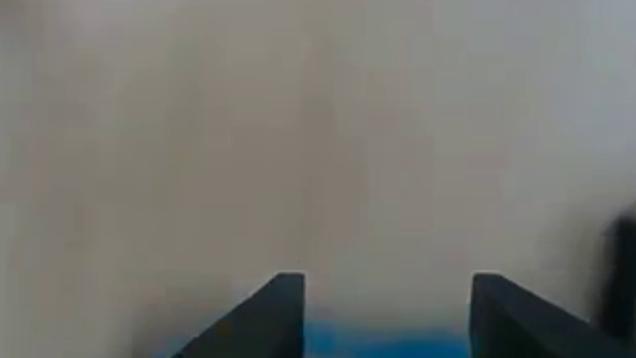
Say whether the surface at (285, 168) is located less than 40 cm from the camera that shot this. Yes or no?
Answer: yes
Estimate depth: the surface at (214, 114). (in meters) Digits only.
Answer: 0.173
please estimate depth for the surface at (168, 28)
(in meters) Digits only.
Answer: 0.166
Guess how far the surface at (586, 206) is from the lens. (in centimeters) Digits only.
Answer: 20.2
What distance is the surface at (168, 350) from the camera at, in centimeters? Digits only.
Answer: 18.3
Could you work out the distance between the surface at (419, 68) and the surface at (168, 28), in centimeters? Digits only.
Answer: 6.6
